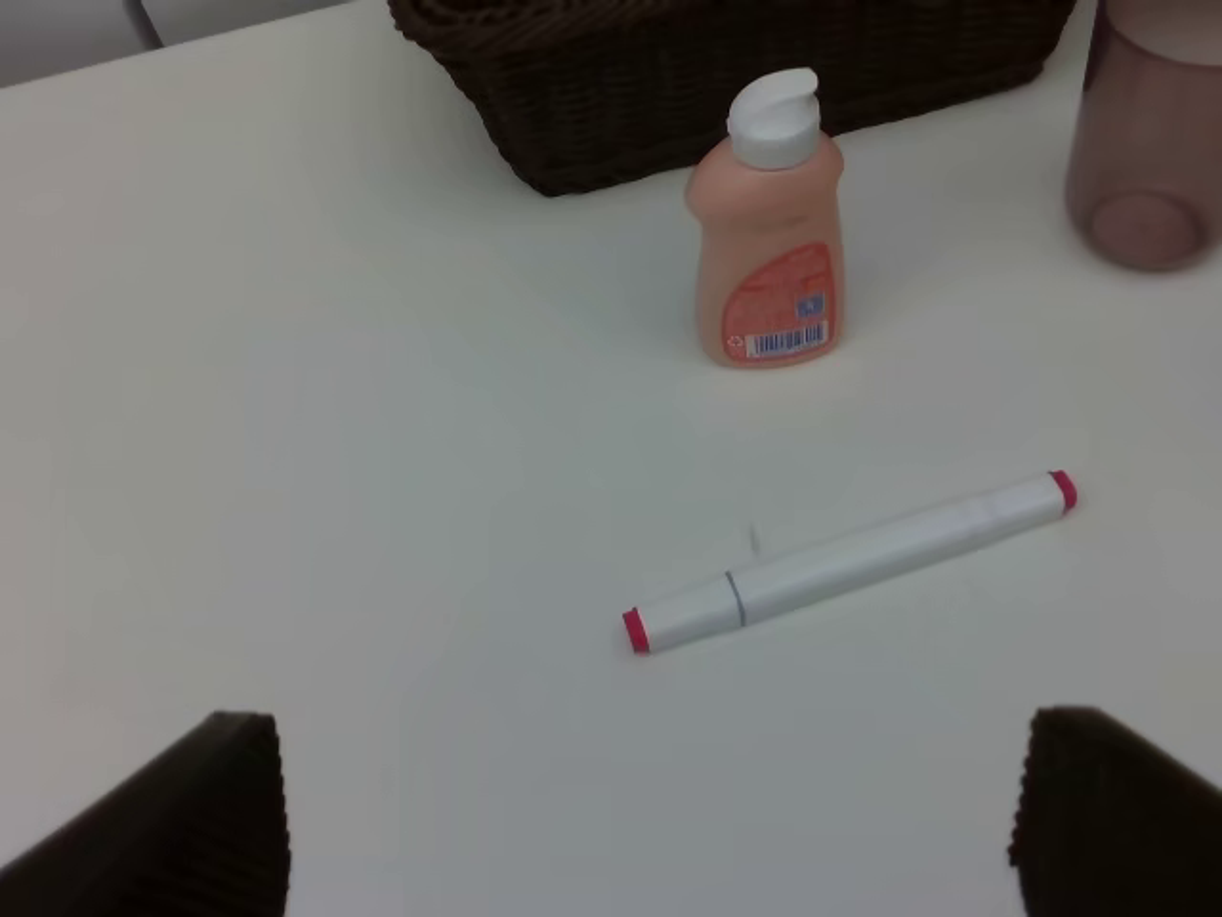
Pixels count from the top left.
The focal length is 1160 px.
Query: Give me a length estimate for the marker @ x=745, y=597. Use m.
Result: Best guess, 0.155 m.
Query: Would a ruler show the peach-pink bottle @ x=760, y=191 as wider than 0.02 m?
Result: yep
Query: How wide is the marker @ x=745, y=597 from the gripper's point of view? Use m.
Result: The marker @ x=745, y=597: about 0.017 m.
Query: Work out how far the peach-pink bottle @ x=760, y=191 is from the camera's viewpoint. Use m.
Result: Depth: 0.376 m.
Query: How far is it from the pinkish cup @ x=1148, y=148 over to the peach-pink bottle @ x=760, y=191? Use m.
Result: ~0.141 m
